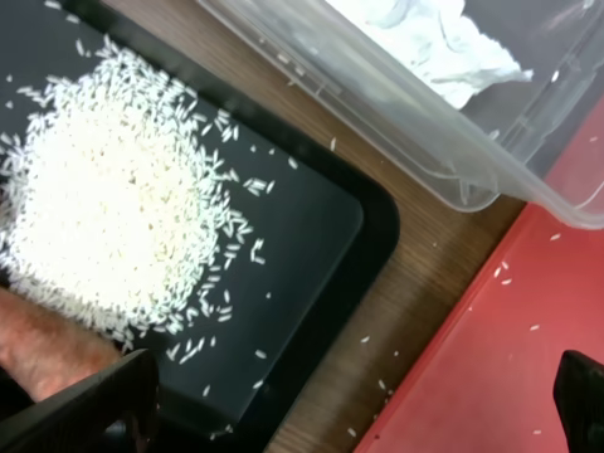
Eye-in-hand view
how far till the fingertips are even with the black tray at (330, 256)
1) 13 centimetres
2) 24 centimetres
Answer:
1
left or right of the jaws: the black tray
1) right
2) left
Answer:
2
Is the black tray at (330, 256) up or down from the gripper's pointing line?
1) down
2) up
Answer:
1
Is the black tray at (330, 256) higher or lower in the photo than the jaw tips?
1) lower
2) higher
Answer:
2
